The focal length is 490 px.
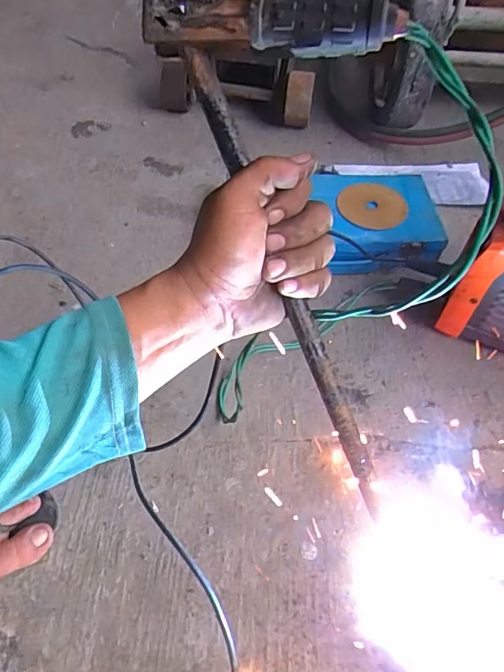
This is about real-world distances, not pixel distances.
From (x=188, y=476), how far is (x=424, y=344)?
342 millimetres

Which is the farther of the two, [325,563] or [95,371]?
[325,563]

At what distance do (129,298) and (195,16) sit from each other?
167mm

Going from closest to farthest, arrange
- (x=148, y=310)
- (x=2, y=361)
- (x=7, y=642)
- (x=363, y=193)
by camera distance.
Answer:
1. (x=2, y=361)
2. (x=148, y=310)
3. (x=7, y=642)
4. (x=363, y=193)

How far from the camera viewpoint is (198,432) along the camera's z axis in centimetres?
55.0

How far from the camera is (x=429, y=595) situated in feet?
1.566

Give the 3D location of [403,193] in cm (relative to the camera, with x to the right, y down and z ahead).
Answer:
(22.8, -21.5, 74.7)

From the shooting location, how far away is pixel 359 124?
0.893 meters

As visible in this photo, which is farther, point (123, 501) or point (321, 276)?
point (123, 501)

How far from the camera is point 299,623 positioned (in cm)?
45.0

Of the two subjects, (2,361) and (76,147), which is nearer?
(2,361)

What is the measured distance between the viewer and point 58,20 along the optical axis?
1.100 m

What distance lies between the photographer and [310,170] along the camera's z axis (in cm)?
30.8

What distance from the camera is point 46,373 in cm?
27.2

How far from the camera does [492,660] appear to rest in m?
0.445

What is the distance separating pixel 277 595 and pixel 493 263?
0.407 m

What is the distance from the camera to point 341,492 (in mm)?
521

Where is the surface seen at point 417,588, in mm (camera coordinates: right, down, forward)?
(160, 245, 480)

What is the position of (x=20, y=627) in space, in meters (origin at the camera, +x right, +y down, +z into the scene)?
(-0.205, 0.258, 0.438)

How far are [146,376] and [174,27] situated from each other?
20.6cm

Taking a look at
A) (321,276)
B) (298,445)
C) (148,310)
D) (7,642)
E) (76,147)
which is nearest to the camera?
(148,310)

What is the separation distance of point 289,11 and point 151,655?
494 millimetres

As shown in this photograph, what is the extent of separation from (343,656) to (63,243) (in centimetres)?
61.6
